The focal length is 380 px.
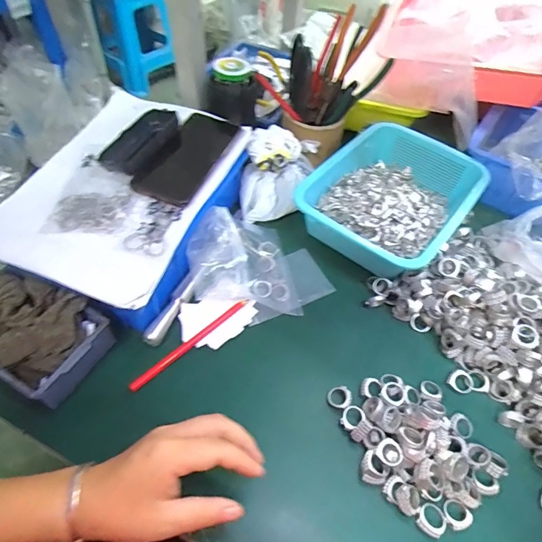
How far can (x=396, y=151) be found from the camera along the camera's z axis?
2.043 ft

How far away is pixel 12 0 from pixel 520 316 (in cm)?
176.5

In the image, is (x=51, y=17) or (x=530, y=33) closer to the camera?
(x=530, y=33)

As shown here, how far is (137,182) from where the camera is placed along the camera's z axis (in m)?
0.442

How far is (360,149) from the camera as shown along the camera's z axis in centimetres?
59.2

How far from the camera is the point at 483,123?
64.0cm

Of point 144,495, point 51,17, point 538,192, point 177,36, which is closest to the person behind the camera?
point 144,495

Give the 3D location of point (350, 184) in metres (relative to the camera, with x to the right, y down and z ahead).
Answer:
(0.113, -0.122, 0.540)

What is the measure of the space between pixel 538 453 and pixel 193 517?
13.26 inches

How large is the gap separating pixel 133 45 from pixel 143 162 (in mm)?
1740

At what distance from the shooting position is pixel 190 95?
526 millimetres

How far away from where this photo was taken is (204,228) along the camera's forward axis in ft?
1.568

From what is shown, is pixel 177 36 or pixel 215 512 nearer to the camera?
pixel 215 512

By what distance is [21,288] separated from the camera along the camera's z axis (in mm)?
400

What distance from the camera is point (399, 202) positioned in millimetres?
489

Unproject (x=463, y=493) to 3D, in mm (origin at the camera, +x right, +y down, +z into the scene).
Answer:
(178, 207, 353)

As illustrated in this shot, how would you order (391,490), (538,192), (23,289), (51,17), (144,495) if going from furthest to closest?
(51,17)
(538,192)
(23,289)
(391,490)
(144,495)

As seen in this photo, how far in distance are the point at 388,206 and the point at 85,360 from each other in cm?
38.6

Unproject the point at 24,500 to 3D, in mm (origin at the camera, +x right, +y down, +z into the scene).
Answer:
(-171, 159, 264)

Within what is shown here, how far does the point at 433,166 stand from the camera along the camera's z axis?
0.605 meters

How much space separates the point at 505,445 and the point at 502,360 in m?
0.085

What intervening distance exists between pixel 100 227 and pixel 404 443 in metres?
0.380

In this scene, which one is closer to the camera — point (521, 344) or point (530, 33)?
point (521, 344)
